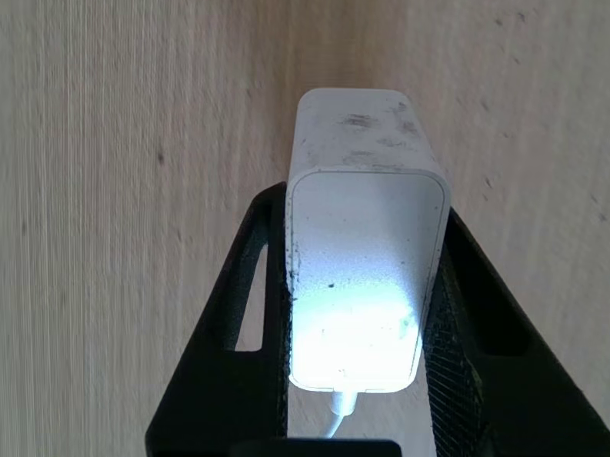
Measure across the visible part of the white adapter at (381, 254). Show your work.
Physical span ≈ 2.9 cm
Endpoints: (286, 251), (438, 256)
Span in the image = √((438 − 286)² + (256 − 251)²) = 152 px
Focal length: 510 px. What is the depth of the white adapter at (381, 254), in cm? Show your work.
Depth = focal length × physical span ÷ span in the image = 510 × 2.9 ÷ 152 = 9.7 cm
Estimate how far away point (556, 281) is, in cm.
18.0
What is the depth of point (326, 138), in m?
0.101
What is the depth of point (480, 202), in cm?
17.5
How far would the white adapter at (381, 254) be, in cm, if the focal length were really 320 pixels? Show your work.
Depth = focal length × physical span ÷ span in the image = 320 × 2.9 ÷ 152 = 6.1 cm
